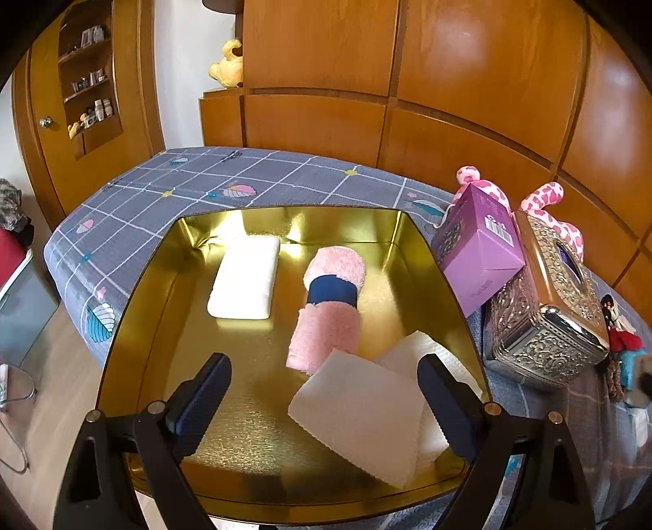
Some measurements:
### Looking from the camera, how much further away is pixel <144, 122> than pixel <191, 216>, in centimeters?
87.6 cm

